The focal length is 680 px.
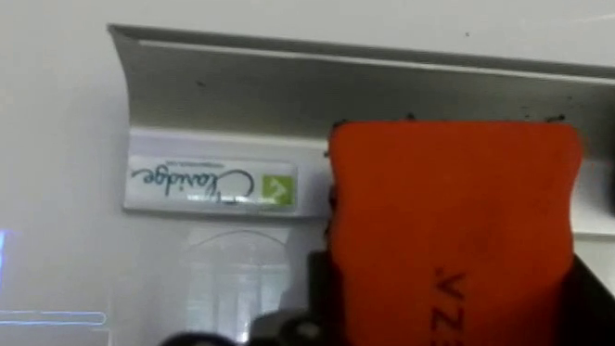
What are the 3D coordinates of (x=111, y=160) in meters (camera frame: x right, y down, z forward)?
(-0.060, -0.004, 0.210)

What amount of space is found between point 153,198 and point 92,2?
71 mm

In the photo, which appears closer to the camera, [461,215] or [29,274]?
[461,215]

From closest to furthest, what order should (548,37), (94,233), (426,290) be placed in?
(426,290) → (94,233) → (548,37)

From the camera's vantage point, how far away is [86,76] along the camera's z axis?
21.6 cm

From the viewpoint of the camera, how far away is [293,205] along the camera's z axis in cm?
20.5

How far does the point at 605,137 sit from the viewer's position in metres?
0.21

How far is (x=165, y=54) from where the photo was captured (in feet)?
0.53

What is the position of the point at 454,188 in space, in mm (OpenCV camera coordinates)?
(33, 4, 151)

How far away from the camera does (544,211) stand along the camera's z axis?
15.1cm

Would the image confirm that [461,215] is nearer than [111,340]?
Yes

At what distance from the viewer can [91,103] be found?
0.21 metres

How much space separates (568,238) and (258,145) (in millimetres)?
94

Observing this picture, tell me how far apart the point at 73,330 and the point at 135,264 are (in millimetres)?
26

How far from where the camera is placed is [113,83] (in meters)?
0.22

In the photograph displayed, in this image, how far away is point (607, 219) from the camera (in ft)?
0.70

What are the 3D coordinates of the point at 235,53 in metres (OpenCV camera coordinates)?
(-0.016, -0.027, 0.157)

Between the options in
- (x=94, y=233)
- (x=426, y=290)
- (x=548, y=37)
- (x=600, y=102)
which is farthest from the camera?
(x=548, y=37)

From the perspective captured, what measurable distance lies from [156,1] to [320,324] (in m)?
0.14

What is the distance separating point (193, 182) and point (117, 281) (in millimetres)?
38

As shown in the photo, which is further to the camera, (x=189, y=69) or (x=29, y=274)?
(x=29, y=274)

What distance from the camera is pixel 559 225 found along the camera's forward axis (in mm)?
150

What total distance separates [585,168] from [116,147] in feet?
0.48
